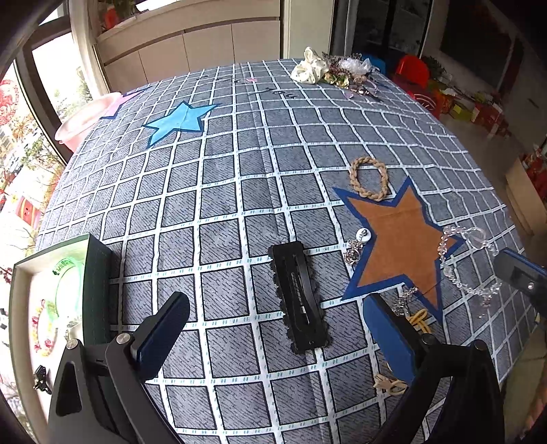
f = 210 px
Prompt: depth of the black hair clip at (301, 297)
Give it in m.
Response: 0.143 m, roughly.

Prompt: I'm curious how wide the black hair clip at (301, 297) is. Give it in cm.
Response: Around 2.4 cm across.

